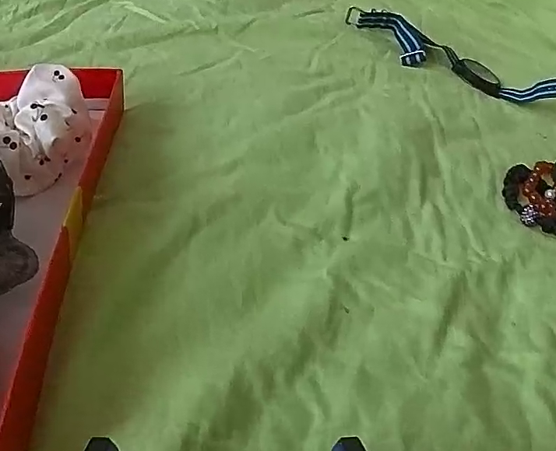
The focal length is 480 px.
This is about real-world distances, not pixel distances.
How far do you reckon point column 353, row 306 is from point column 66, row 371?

Approximately 12.1cm.

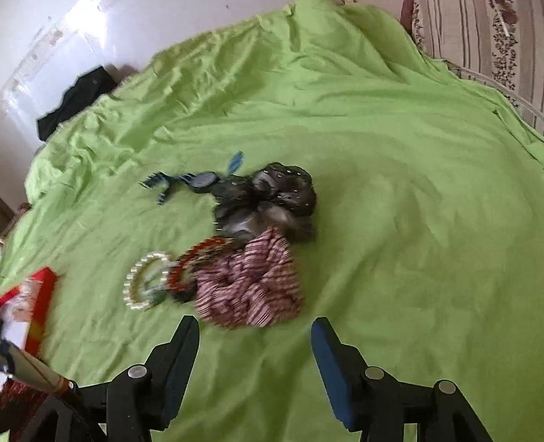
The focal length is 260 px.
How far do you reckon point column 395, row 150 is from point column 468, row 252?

Approximately 15.2cm.

